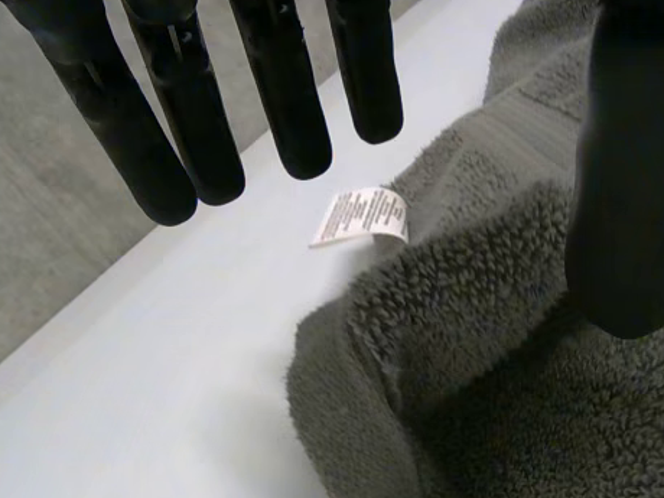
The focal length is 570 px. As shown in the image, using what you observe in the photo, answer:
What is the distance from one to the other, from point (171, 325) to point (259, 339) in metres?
0.108

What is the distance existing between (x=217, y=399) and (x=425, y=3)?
2.584 feet

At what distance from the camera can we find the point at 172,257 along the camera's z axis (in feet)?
1.656

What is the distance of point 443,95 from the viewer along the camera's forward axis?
1.422ft

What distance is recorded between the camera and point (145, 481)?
226mm

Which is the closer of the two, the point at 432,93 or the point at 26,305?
the point at 432,93

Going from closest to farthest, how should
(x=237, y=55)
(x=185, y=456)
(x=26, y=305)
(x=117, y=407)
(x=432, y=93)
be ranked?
(x=185, y=456), (x=117, y=407), (x=432, y=93), (x=26, y=305), (x=237, y=55)

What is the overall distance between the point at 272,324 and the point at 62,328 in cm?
34.4

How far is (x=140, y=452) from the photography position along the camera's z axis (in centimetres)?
24.8

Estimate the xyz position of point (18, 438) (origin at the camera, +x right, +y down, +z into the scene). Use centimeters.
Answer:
(-19.8, 12.0, 35.9)

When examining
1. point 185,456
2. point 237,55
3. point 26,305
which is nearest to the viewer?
point 185,456

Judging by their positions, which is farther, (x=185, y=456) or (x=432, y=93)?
(x=432, y=93)

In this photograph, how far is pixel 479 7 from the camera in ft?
2.014

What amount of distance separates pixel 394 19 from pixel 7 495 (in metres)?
0.818

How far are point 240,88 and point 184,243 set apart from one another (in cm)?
29.7

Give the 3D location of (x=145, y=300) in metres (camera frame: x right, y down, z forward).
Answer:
(-0.144, 0.040, 0.441)

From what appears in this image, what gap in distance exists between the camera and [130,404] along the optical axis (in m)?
0.295

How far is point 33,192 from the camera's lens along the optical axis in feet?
1.991

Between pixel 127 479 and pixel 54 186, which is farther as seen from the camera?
pixel 54 186

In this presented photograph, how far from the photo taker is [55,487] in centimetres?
26.8

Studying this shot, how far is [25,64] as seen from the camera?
60.1cm

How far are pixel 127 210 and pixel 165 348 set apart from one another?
14.68 inches

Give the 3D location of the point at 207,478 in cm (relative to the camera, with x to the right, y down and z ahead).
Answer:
(-4.5, 8.3, 20.5)
